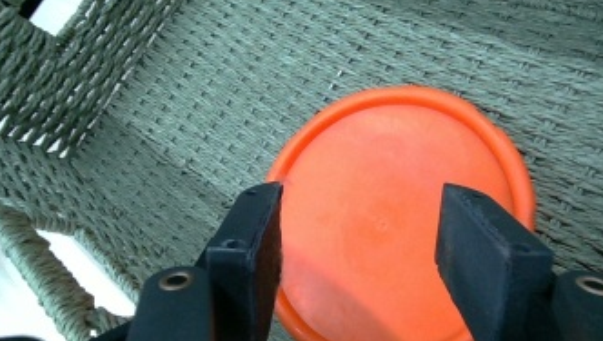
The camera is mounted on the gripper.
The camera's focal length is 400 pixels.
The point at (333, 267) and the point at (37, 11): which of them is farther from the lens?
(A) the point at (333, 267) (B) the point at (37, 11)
(B)
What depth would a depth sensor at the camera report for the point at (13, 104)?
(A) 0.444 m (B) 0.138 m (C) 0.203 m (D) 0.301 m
(D)
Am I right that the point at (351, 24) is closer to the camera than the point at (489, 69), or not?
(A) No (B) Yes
(A)
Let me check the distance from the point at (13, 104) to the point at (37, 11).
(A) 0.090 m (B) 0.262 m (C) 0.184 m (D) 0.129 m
(B)
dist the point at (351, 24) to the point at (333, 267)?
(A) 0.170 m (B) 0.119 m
(A)
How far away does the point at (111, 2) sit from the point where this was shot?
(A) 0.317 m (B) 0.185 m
(A)
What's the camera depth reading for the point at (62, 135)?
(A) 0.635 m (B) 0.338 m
(B)
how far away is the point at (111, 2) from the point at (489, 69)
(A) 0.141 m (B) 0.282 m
(B)
